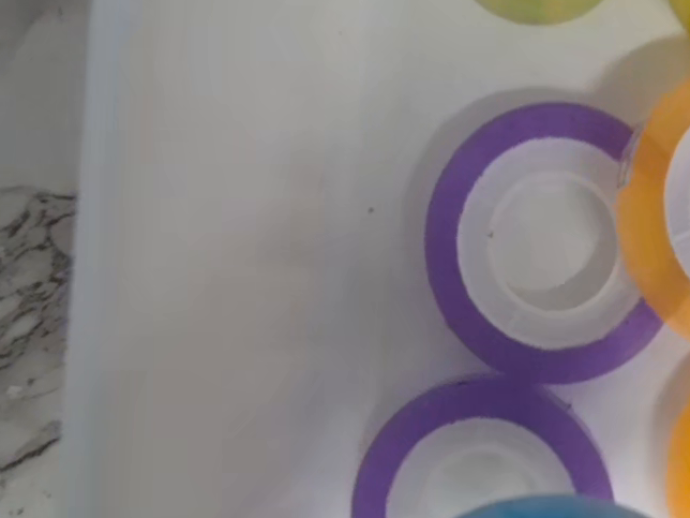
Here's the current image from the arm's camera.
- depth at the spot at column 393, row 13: 6.0 inches.
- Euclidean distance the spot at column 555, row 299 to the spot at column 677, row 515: 1.9 inches.
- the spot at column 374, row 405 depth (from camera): 6.1 inches.
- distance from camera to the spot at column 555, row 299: 5.6 inches.
